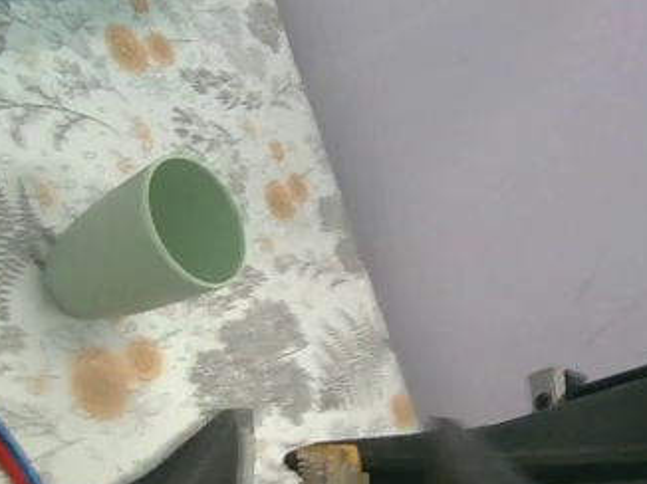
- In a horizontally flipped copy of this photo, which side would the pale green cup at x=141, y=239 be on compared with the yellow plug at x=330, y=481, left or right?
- right
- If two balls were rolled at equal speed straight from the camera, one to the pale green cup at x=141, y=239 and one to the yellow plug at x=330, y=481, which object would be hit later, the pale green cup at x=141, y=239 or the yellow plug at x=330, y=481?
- the pale green cup
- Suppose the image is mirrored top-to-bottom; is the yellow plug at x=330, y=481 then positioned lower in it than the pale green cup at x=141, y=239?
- no
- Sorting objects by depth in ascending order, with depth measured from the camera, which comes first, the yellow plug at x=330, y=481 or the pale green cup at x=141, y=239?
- the yellow plug
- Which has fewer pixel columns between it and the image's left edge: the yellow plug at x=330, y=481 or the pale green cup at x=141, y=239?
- the pale green cup
